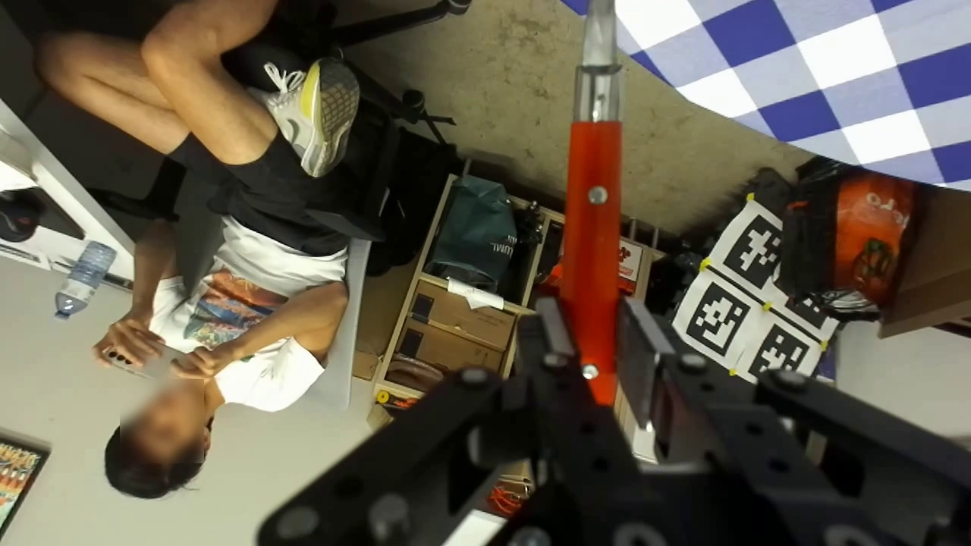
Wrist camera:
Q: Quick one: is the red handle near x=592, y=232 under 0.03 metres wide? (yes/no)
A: Yes
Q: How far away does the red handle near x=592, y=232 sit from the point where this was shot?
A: It's roughly 15.5 centimetres from the lens.
